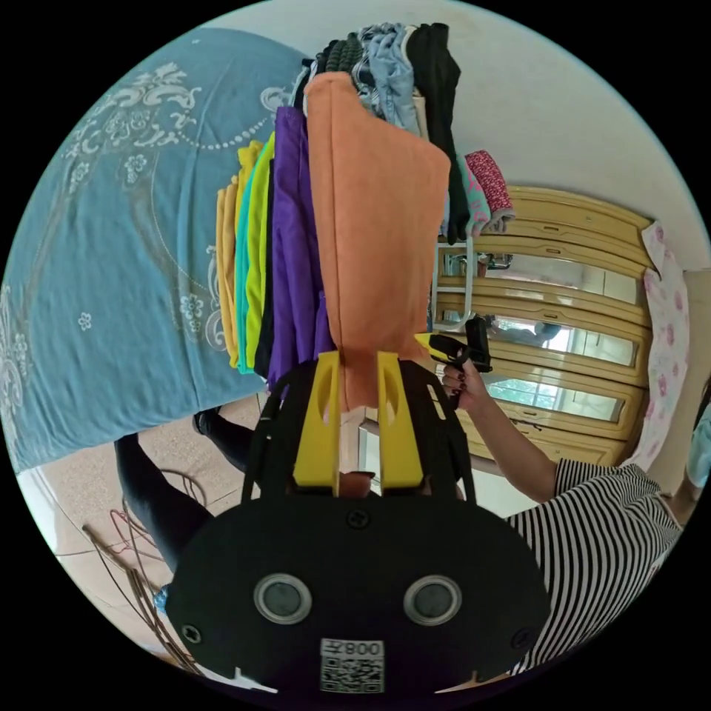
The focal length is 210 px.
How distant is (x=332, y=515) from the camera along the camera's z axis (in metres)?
0.047

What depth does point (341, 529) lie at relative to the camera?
0.044 metres

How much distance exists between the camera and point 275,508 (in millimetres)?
47

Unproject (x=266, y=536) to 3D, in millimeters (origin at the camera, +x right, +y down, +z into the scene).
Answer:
(-25, 47, 40)

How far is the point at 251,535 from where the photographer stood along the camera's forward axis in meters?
0.040

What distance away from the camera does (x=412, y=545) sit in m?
0.040

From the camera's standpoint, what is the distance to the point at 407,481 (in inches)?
2.46

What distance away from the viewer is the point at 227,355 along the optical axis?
0.356m

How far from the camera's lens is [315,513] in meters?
0.047

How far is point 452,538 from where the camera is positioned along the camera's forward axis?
0.134 feet
